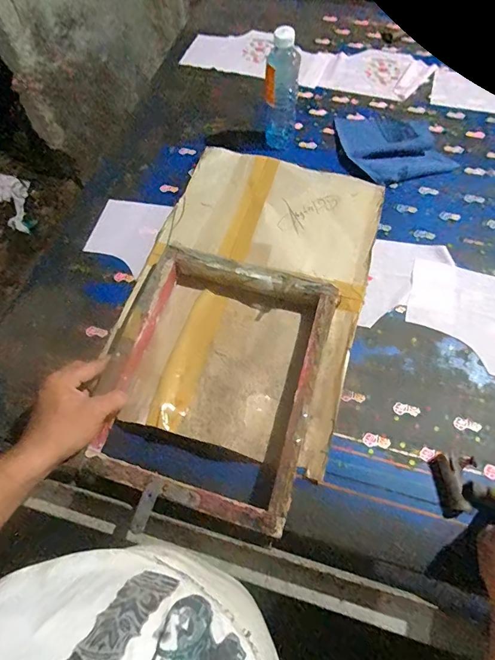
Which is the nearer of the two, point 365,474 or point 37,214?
point 365,474

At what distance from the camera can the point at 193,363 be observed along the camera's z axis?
539mm

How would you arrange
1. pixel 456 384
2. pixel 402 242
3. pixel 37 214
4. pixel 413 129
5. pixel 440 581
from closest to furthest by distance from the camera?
1. pixel 440 581
2. pixel 456 384
3. pixel 402 242
4. pixel 413 129
5. pixel 37 214

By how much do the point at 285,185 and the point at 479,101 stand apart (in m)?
0.470

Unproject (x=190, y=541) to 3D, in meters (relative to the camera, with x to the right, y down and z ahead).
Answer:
(-0.065, 0.242, 0.442)

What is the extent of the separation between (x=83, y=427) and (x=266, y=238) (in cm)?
39.6

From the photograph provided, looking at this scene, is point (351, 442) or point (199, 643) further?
point (351, 442)

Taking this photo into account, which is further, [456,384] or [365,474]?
[456,384]

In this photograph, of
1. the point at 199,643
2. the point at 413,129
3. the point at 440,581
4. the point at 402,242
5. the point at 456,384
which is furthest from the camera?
the point at 413,129

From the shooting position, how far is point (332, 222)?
65.0 cm

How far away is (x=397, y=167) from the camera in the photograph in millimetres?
717

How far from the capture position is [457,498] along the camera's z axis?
444 mm

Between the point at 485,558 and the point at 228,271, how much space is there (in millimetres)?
449

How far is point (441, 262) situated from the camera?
0.613 m

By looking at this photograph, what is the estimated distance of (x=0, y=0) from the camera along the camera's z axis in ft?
3.508

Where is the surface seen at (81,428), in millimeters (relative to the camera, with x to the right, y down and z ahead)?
(-187, 111, 434)

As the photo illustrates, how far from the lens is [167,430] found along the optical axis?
48.7 cm

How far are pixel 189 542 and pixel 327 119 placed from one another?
2.616 ft

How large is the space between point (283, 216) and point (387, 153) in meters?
0.266

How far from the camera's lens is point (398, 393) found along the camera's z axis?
1.710 feet

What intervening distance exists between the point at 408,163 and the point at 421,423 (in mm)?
490

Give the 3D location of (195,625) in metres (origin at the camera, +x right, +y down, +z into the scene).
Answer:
(-0.042, 0.239, 0.312)

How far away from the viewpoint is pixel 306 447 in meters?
0.491
